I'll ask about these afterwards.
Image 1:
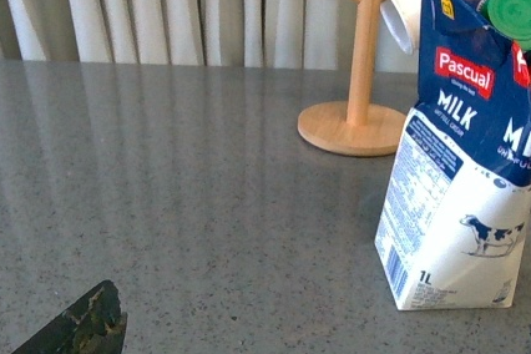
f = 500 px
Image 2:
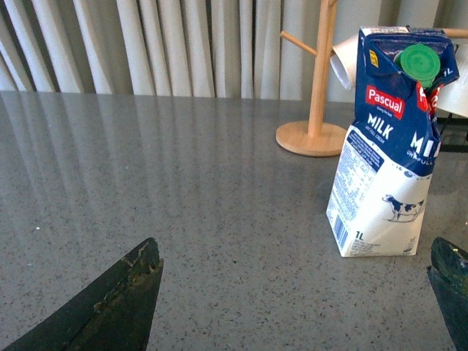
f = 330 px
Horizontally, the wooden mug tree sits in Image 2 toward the right.
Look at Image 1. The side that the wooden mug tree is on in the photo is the right.
